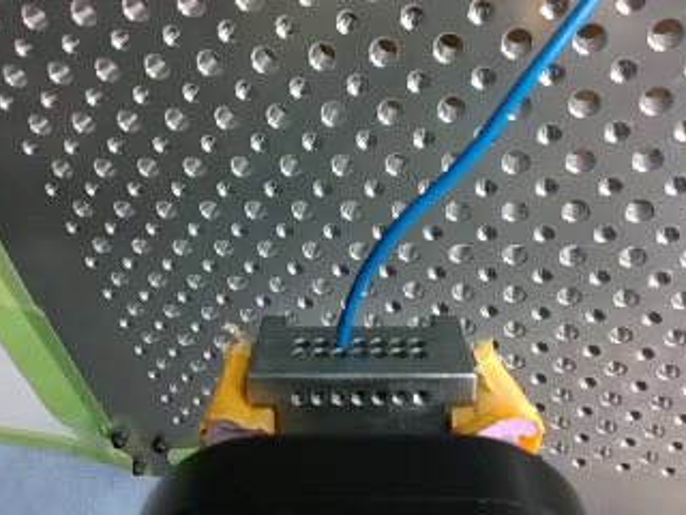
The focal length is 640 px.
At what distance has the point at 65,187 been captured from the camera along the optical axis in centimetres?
27.7

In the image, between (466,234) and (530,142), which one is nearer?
(530,142)

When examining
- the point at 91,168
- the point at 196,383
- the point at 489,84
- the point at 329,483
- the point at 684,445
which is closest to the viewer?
the point at 329,483

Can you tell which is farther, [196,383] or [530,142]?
[196,383]

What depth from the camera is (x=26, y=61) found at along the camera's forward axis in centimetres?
23.9

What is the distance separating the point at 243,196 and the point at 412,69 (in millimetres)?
87

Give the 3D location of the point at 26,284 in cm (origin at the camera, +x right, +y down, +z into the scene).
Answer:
(-15.9, 1.4, 32.8)

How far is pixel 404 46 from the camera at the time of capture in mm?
203

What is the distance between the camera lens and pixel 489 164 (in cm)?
22.2

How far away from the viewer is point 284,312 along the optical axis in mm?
297

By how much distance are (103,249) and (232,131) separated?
0.101 meters

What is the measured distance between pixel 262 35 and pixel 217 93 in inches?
1.15

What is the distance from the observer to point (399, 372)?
0.352 ft

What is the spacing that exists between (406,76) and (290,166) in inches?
2.30

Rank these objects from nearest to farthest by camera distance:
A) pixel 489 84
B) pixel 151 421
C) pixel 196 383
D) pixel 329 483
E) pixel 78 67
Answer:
1. pixel 329 483
2. pixel 489 84
3. pixel 78 67
4. pixel 196 383
5. pixel 151 421

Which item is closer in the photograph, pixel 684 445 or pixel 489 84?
pixel 489 84

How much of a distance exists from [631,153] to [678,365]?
10.3cm

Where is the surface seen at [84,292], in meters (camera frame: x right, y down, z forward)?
(-0.128, 0.018, 0.321)

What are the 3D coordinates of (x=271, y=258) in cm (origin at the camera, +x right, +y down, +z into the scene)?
(-3.1, 0.0, 27.6)

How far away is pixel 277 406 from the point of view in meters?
0.112

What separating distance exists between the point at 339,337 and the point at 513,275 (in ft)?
0.495

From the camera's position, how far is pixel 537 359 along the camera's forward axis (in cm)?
27.7

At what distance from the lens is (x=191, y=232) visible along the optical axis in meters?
0.277
